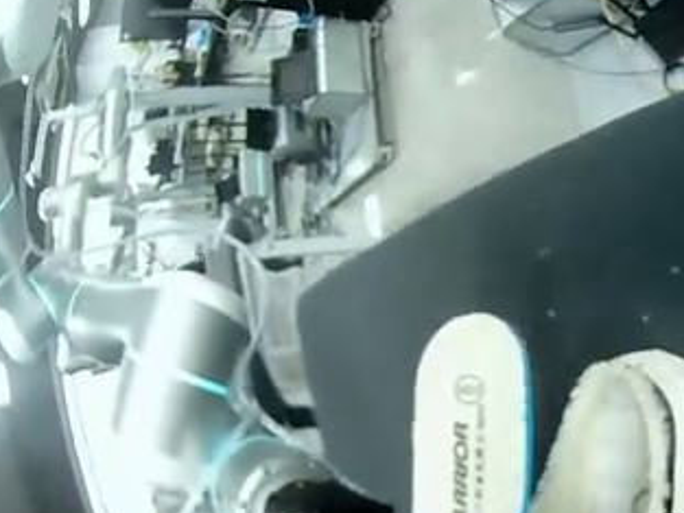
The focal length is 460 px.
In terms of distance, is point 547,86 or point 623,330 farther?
point 547,86

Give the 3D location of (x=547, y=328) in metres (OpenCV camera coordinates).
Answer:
(0.137, 0.046, 0.284)

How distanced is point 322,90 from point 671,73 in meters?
1.382

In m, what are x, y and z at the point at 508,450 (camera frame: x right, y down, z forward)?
(0.058, 0.070, 0.147)

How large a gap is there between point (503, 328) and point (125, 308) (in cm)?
32.5

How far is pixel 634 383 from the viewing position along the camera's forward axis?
17.6 cm

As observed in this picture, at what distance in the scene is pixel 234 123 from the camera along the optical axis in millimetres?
3772

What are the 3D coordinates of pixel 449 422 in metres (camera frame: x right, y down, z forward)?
(0.043, 0.068, 0.178)

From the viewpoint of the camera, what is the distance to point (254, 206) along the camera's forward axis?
10.864ft

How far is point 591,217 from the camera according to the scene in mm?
250

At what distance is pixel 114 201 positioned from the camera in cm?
184.6

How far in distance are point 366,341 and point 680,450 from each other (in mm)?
405

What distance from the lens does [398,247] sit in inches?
18.30

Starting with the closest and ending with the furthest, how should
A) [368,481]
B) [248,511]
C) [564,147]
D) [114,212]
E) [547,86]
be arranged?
[564,147] < [248,511] < [368,481] < [547,86] < [114,212]

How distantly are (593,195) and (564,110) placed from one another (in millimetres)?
964

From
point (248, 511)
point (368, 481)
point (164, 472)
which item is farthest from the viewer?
point (368, 481)

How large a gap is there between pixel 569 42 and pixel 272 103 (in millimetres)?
1307

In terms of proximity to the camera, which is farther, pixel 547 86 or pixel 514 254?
pixel 547 86

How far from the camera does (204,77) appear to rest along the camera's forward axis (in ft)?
6.918

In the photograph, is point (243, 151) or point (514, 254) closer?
point (514, 254)

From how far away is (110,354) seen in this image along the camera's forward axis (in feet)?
1.229

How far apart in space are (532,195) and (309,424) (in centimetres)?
118.5

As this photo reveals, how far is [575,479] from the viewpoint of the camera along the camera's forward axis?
212 mm
